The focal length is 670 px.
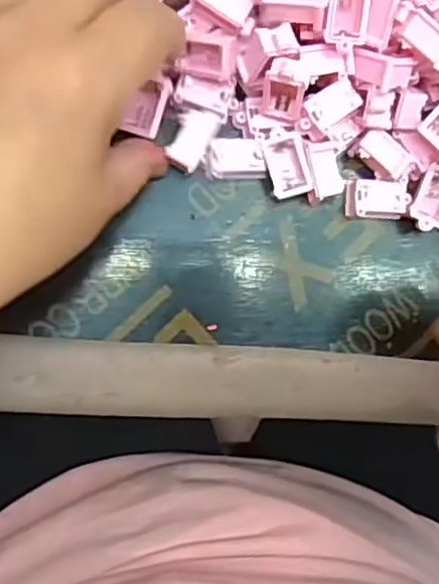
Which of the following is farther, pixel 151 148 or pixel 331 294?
pixel 331 294

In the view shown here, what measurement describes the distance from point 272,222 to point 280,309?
0.041 meters

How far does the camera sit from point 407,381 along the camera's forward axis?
0.303 metres

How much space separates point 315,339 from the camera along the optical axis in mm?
314

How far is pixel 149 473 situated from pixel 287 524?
3.29 inches

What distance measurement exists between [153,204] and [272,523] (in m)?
0.172

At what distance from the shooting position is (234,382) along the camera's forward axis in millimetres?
298

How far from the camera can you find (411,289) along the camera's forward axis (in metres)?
0.319

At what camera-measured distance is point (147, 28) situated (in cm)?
23.1

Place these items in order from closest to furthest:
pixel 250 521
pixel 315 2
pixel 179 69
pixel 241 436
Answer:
1. pixel 315 2
2. pixel 179 69
3. pixel 250 521
4. pixel 241 436

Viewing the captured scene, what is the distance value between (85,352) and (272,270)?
0.092 metres

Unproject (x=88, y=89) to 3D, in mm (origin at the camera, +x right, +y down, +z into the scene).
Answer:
(-42, -65, 215)

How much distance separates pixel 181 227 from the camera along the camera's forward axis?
308 mm

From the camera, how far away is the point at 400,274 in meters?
0.319

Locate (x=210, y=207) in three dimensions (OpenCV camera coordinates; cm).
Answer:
(-0.4, -3.9, 31.0)

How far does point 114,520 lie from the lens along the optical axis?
0.353 meters

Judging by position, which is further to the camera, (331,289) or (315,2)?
(331,289)

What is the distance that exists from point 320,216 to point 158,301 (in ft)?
0.281

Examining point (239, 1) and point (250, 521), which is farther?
point (250, 521)

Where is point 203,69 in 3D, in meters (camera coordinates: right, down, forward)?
(-0.007, -0.099, 0.296)

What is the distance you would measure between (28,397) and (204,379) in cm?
7.5

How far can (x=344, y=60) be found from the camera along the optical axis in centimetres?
28.9

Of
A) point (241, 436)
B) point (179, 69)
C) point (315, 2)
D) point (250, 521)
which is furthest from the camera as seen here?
point (241, 436)
